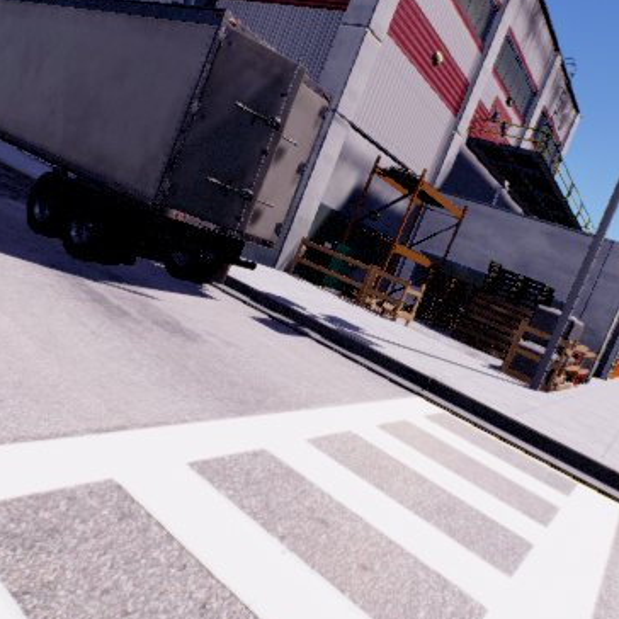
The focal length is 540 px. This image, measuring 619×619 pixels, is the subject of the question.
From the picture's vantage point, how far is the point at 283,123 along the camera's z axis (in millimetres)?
7765

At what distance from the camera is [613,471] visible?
280 inches

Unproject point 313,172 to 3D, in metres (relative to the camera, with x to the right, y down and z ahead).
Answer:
(0.15, -4.03, 15.67)

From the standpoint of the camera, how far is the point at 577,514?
5.70m

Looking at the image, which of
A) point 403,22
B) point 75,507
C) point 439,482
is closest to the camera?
point 75,507

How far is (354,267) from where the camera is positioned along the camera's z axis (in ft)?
59.6

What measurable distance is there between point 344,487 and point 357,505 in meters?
0.24

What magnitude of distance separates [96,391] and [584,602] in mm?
3803

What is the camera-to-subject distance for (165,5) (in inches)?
309

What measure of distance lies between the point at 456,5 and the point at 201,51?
15.0 meters

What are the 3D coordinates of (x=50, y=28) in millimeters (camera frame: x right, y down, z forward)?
(-4675, -5103, 9652)

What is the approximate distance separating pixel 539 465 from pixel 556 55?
27351mm

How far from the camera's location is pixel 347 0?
15689mm

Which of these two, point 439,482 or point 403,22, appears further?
point 403,22

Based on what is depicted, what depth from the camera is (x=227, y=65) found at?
23.8ft

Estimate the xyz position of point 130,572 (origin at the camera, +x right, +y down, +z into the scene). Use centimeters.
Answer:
(-80, 116, 252)

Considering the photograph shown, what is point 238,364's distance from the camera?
6.25 meters

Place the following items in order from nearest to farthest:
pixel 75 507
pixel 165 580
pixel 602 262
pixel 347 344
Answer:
pixel 165 580 → pixel 75 507 → pixel 347 344 → pixel 602 262

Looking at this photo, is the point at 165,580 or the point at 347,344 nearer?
the point at 165,580

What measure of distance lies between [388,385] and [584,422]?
4502 millimetres

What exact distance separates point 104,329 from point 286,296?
230 inches

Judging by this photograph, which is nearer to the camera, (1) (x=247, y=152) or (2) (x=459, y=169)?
(1) (x=247, y=152)

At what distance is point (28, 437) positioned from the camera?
323 cm
